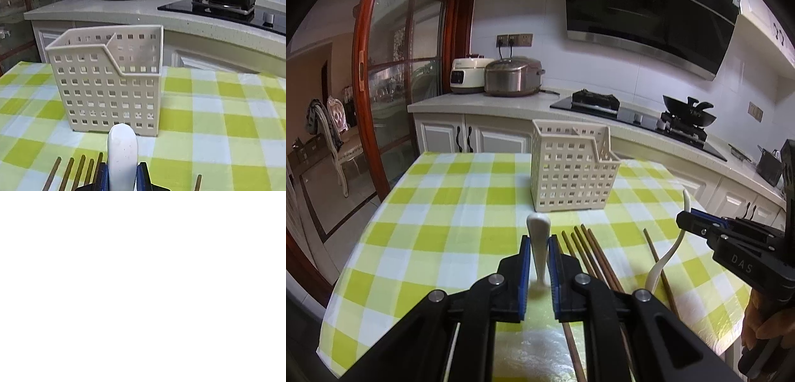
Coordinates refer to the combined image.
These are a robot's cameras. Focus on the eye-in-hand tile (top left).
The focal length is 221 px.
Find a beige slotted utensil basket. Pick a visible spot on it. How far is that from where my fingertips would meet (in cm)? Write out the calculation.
Where the fingertips would meet: at (122, 177), depth ≈ 12.9 cm
Beige slotted utensil basket: at (108, 80), depth ≈ 28.1 cm
Forward = object depth - fingertip depth = 28.1 - 12.9 = 15.2 cm
Right of the fingertips ≈ -1.6 cm
Down from the fingertips ≈ -8.2 cm
Straight-line distance = √(forward² + right² + down²) = √(15.2² + (-1.6)² + (-8.2)²) = 17.3 cm
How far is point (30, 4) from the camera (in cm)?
117.4
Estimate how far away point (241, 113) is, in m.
0.35
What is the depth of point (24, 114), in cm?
41.0
